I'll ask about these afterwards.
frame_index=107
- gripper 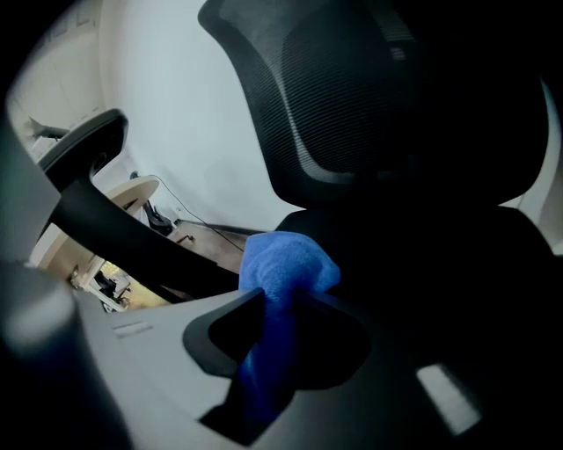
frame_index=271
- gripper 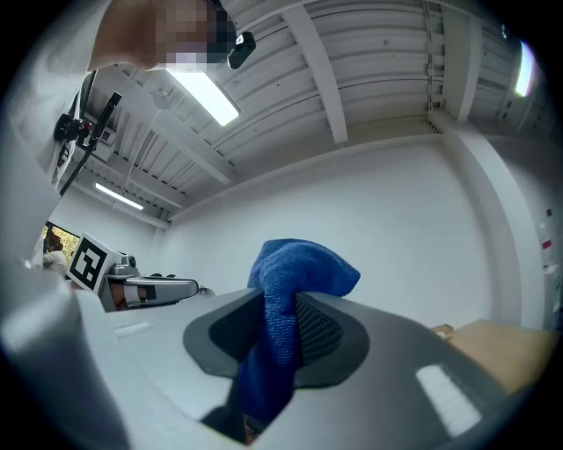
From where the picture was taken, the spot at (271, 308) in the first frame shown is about 9.1 cm away.
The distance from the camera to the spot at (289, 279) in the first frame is 9.8 cm.
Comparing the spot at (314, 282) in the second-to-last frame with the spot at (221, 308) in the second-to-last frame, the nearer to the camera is the spot at (221, 308) in the second-to-last frame.
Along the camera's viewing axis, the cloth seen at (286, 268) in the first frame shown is 10.1 cm out.
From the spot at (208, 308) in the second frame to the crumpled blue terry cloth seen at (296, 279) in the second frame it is 6.7 cm.
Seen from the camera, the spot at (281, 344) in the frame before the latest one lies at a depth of 8.5 cm.
